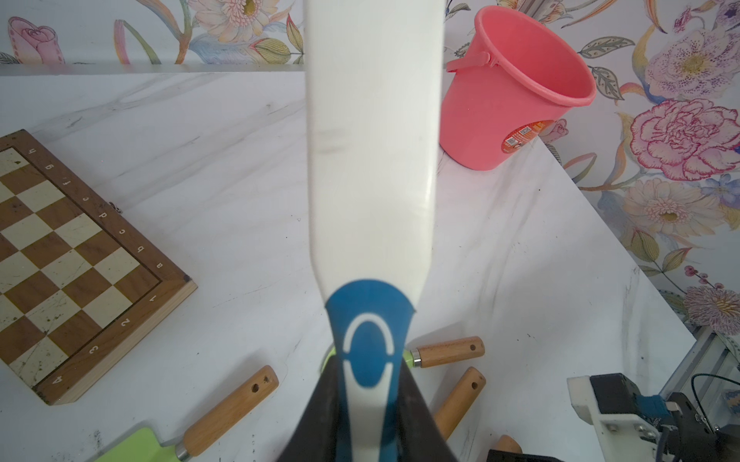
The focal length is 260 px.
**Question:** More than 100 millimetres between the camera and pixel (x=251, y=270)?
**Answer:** Yep.

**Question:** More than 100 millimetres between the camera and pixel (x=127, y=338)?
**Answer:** Yep.

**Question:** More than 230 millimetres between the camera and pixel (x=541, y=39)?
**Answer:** Yep.

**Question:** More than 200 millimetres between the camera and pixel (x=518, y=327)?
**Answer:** Yep.

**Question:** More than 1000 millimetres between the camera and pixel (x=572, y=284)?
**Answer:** Nope.

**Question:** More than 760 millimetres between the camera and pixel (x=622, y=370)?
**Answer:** Nope.

